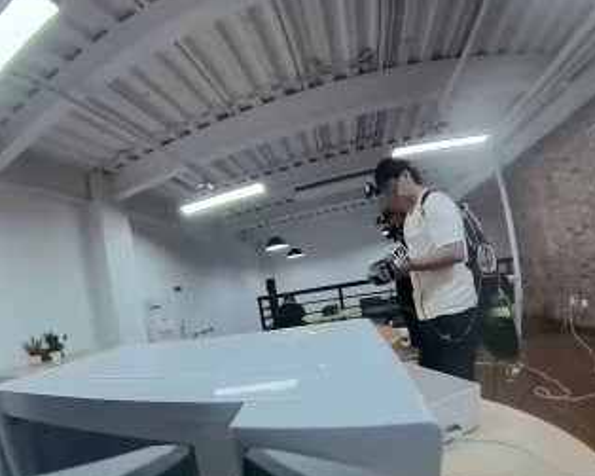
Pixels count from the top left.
Query: Tell me the distance from the viewpoint to the spot at (8, 198). Measure in m. Digits only.
Result: 1.93
Query: Tell me the distance from the viewpoint to the spot at (2, 150). Measure in m. Digits only.
Result: 1.60
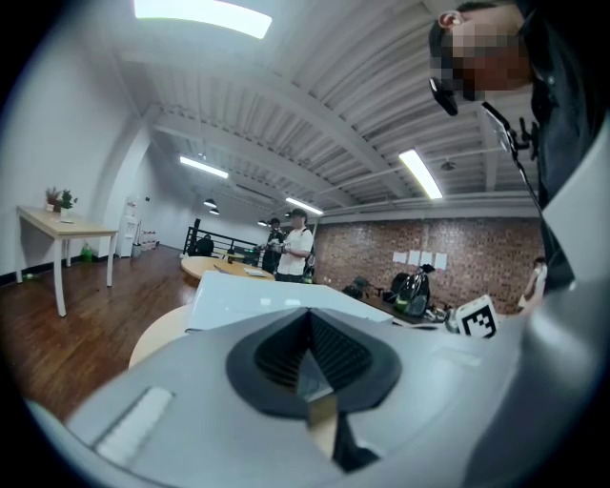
Query: Tell me the distance from the viewpoint to the spot at (330, 217). Measure in m. Digits only.
Result: 4.88
Query: Tell me the distance from the viewpoint to the spot at (192, 174). Measure in m. Digits only.
Result: 3.81
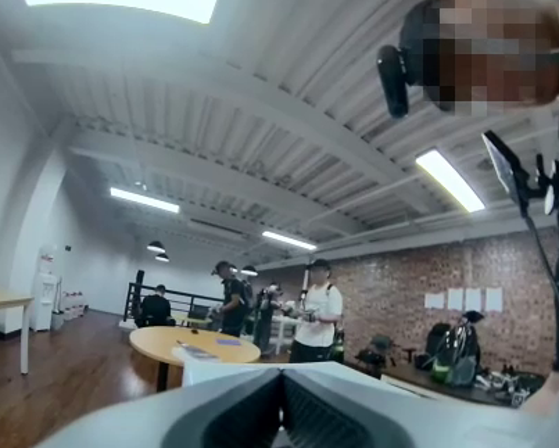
Query: Tell me the distance from the viewpoint to the spot at (114, 278). Measure in m. Digits only.
Result: 4.00
Query: Tell me the distance from the viewpoint to the spot at (222, 150). Measure in m. Digits only.
Result: 2.70
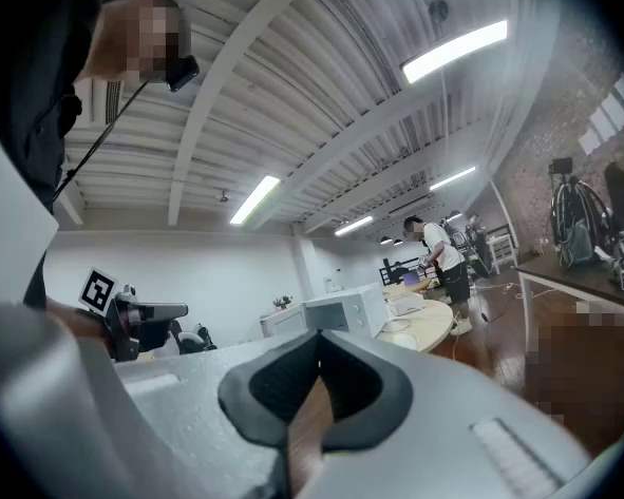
Query: Tell me the distance from the viewpoint to the spot at (233, 246). Measure in m. Digits only.
Result: 3.21
Query: Tell me the distance from the viewpoint to the spot at (273, 308). Measure in m. Digits only.
Result: 3.43
